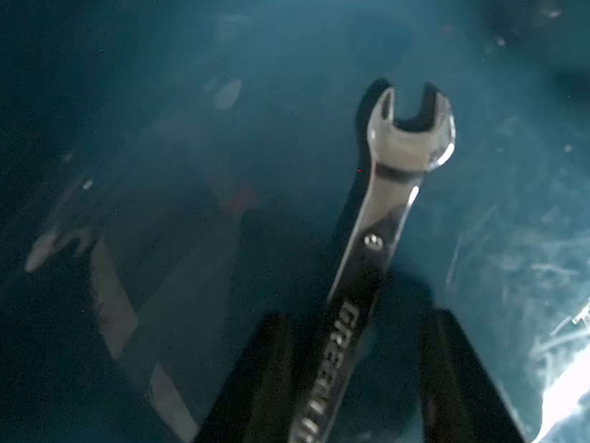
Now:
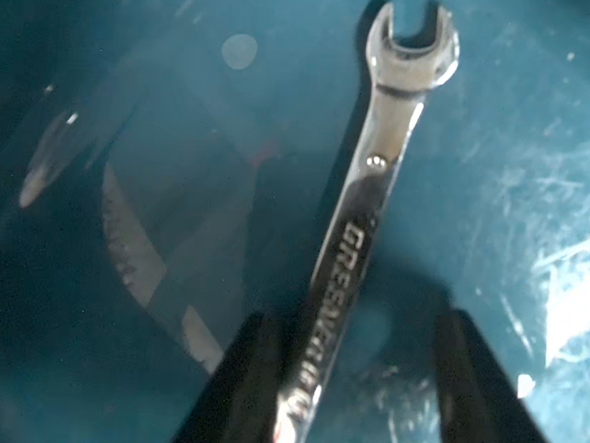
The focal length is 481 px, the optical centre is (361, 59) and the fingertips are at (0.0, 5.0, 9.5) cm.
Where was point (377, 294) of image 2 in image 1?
[370, 378]
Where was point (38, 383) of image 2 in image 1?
out of view
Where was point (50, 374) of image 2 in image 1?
out of view
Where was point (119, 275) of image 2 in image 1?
[102, 336]
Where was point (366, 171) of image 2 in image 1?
[363, 249]
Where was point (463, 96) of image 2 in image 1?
[464, 181]
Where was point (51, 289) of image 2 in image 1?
[38, 360]
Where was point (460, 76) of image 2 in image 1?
[459, 161]
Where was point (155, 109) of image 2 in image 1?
[164, 177]
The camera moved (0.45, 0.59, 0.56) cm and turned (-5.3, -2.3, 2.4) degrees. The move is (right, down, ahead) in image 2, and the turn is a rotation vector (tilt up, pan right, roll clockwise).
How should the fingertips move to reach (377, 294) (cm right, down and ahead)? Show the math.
Same point in image 1: (370, 378)
Lens distortion: small
With the camera's turn undone = (370, 378) rotated by (5.3, 2.3, -2.4) degrees = (400, 317)
Parallax in x = 400 − 377 = 23 px
Pixels from centre = 400 − 361 = 39 px
Depth = (focal length × move right − pixels from centre × move ahead) ÷ parallax = (481 × 0.45 − 39 × 0.56) ÷ 23 = (216.45 − 21.84) ÷ 23 = 194.61 ÷ 23 = 8.5 cm
Right of the camera ≈ 0.3 cm
Down from the camera ≈ 3.9 cm
From the fingertips = (right, down, depth) − fingertips = (0.3, 3.9, 8.5) − (0.0, 5.0, 9.5) = (0.3, -1.1, -1.0) cm
Would the fingertips close on that exact spot? maybe
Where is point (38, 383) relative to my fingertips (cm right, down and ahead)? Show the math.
Same point in image 1: out of view, so can't triangulate
Depth ≈ 9.8 cm
Right of the camera ≈ -6.6 cm
Down from the camera ≈ 6.2 cm
From the fingertips = (right, down, depth) − fingertips = (-6.6, 6.2, 9.8) − (0.0, 5.0, 9.5) = (-6.6, 1.2, 0.3) cm
Would the fingertips close on that exact spot? no
